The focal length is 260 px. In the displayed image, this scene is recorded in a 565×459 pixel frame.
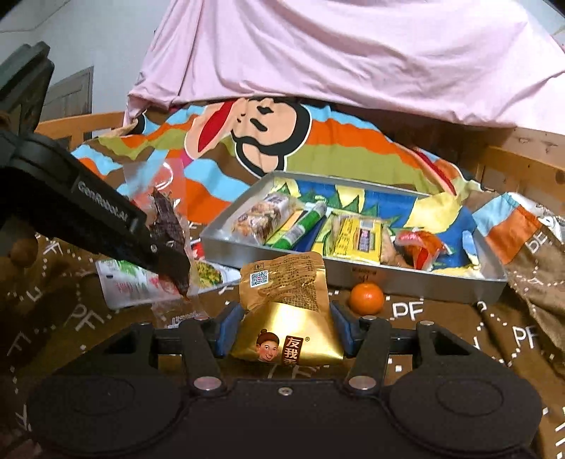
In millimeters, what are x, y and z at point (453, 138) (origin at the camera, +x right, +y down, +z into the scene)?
(538, -334, 675)

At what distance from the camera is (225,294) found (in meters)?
0.253

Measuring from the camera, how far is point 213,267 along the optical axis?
293mm

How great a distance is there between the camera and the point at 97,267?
0.230 m

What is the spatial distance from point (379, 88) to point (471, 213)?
1.253ft

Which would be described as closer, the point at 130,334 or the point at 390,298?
the point at 130,334

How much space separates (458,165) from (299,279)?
752 mm

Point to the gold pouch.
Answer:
[286,300]

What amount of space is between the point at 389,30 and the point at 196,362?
75.8cm

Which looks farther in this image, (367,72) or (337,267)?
(367,72)

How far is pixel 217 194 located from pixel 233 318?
34.2 centimetres

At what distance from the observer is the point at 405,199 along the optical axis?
1.429 ft

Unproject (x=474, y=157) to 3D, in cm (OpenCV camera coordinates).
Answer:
(52.0, -23.6, 56.4)

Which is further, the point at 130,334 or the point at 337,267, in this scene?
the point at 337,267

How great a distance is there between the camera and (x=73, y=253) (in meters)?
0.237

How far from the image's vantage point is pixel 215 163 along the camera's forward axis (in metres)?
0.441

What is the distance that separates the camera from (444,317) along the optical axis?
0.212 metres

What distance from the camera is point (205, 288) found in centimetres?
25.5
